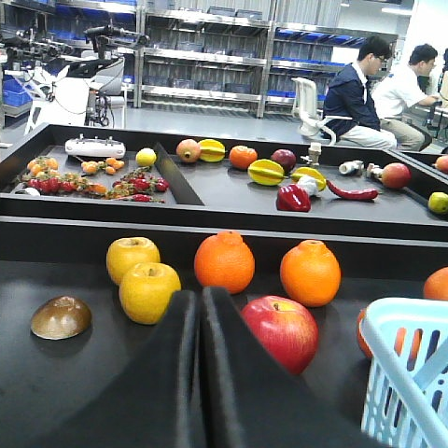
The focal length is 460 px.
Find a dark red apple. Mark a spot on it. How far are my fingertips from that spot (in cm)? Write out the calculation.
Where the fingertips would meet: at (200, 320), depth ≈ 12.0 cm
Dark red apple: at (283, 326), depth ≈ 51.7 cm
Ahead = object depth - fingertip depth = 51.7 - 12.0 = 39.7 cm
Right of the fingertips ≈ 9.3 cm
Down from the fingertips ≈ 10.5 cm
Total distance = √(ahead² + right² + down²) = √(39.7² + 9.3² + 10.5²) = 42.1 cm
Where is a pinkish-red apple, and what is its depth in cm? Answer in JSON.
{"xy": [447, 163], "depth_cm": 152.8}
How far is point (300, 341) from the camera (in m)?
0.513
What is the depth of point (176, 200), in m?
1.127
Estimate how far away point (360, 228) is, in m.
0.906
